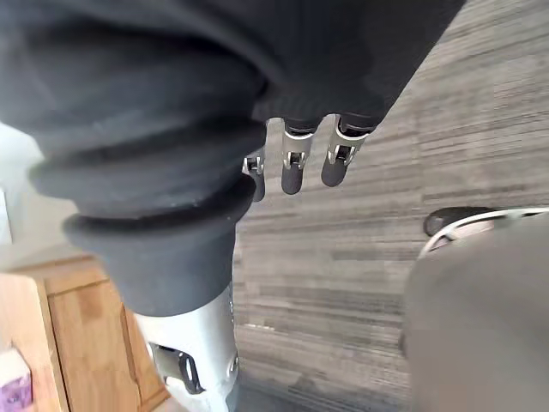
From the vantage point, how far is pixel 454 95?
18.78 inches

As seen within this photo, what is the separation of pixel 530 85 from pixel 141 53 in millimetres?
635

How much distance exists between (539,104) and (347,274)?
458 mm

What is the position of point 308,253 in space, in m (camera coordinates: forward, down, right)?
(0.645, 0.092, 0.102)

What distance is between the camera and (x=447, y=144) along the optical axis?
492mm

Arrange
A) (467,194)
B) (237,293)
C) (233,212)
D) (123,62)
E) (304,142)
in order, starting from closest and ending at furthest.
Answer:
(123,62), (233,212), (304,142), (467,194), (237,293)

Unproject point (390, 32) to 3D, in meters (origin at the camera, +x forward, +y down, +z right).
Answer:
(0.061, -0.043, 0.029)

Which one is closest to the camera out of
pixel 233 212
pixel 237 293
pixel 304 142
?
pixel 233 212

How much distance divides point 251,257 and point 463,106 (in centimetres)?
57.2

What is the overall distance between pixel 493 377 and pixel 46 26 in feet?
0.47

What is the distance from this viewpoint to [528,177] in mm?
442

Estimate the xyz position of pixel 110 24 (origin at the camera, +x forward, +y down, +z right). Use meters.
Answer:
(0.037, -0.027, -0.022)

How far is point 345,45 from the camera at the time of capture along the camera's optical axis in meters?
0.06

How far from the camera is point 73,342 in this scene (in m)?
0.57

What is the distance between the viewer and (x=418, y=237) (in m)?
0.53

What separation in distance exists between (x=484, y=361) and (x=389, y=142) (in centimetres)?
52.0

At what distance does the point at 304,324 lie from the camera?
672mm

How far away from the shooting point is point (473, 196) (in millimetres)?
482

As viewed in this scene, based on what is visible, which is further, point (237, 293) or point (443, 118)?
point (237, 293)

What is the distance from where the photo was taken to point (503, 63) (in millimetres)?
438

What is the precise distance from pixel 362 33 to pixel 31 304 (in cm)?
75.2

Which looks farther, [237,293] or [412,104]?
[237,293]

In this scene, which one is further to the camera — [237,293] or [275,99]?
[237,293]
